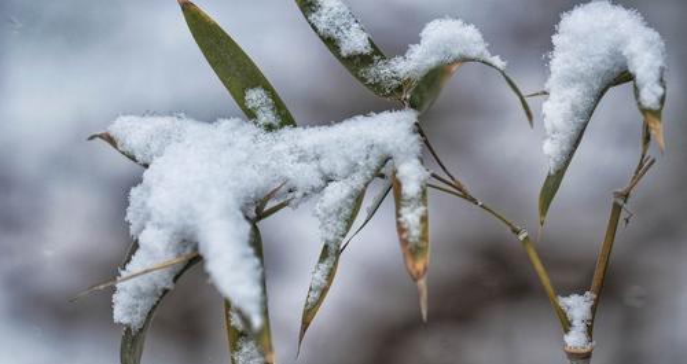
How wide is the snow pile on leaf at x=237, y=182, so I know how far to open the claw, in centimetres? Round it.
The width across the snow pile on leaf at x=237, y=182 works out to 8 centimetres.
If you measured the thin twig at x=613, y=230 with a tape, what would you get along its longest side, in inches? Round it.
From one end to the other, the thin twig at x=613, y=230 is roughly 3 inches.
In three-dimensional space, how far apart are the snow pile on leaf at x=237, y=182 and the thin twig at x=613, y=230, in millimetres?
distance from the snow pile on leaf at x=237, y=182 to the thin twig at x=613, y=230 is roughly 157 millimetres
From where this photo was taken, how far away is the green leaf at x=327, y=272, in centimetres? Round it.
The depth of the green leaf at x=327, y=272 is 42 centimetres.
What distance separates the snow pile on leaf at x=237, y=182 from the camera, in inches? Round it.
In camera coordinates, the snow pile on leaf at x=237, y=182 has a depth of 16 inches.
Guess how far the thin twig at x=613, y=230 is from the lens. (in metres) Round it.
Seen from the camera, the thin twig at x=613, y=230 lies at a depth of 0.44 metres.
